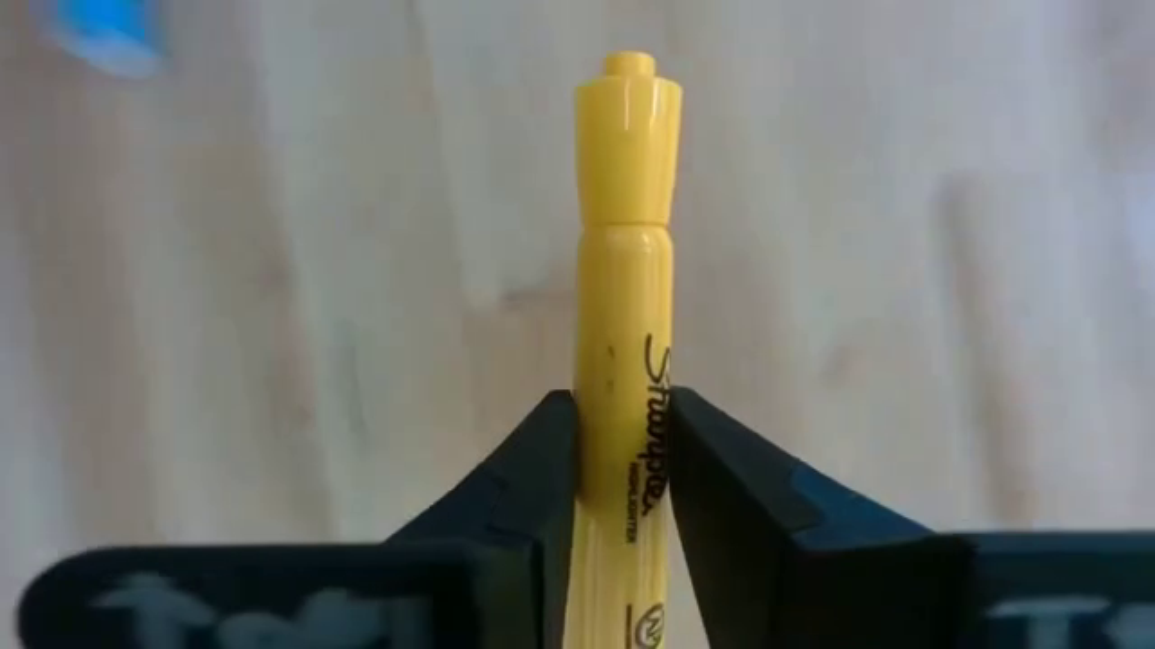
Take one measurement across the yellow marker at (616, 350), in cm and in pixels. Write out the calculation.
Real span ~ 1.5 cm
Edges: (575, 349), (670, 352)
Span in the image = sqrt((670 - 575)**2 + (352 - 349)**2) = 95 px
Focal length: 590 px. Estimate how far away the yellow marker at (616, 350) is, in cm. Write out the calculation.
Depth = focal length * real span / span in the image = 590 * 1.5 / 95 = 9.3 cm
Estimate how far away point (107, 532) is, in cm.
15.1
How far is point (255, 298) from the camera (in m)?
0.152
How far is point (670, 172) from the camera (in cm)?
9.5
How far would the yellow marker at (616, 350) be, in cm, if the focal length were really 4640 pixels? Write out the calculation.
Depth = focal length * real span / span in the image = 4640 * 1.5 / 95 = 73.3 cm
